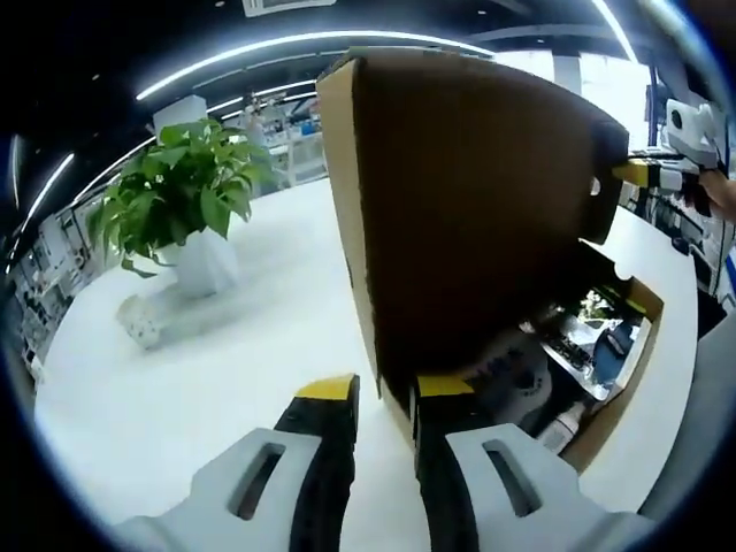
Camera-to-spot at pixel x=363, y=374 range?
=> The distance between the lens and the spot at pixel x=363, y=374 is 239 mm.
From the camera, how far is the spot at pixel x=205, y=135?
=> From the viewpoint of this photo, the spot at pixel x=205, y=135 is 271 mm away.
How far from the camera would you say the spot at pixel x=219, y=174 is?
=> The camera is separated from the spot at pixel x=219, y=174 by 319 mm.
please estimate depth for the spot at pixel x=170, y=229
=> From the lens, the spot at pixel x=170, y=229 is about 254 mm away.
Report the point-to-point distance between the spot at pixel x=363, y=374 and the spot at pixel x=274, y=419.
=> The distance of the spot at pixel x=363, y=374 from the spot at pixel x=274, y=419 is about 109 mm.
Is the spot at pixel x=274, y=419 further away from the camera than the spot at pixel x=223, y=314? (yes/no)
=> No
